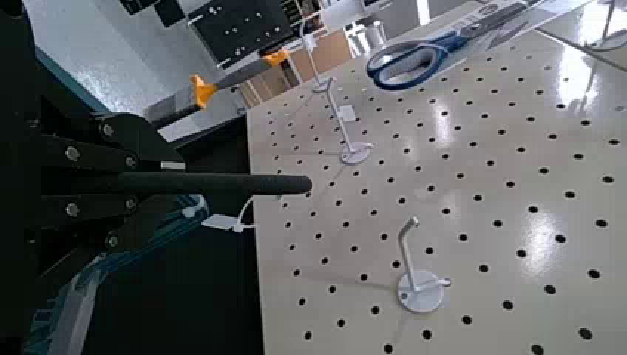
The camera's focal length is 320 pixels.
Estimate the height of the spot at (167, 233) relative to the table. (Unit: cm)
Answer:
Roughly 8.7cm
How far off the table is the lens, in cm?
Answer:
Roughly 24.9cm
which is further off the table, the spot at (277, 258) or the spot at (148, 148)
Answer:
The spot at (148, 148)
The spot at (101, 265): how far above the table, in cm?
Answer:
Roughly 8.8cm
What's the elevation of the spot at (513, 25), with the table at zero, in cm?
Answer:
Roughly 8.5cm
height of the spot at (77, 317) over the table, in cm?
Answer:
Roughly 8.8cm
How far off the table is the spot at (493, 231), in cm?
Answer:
Roughly 0.0cm
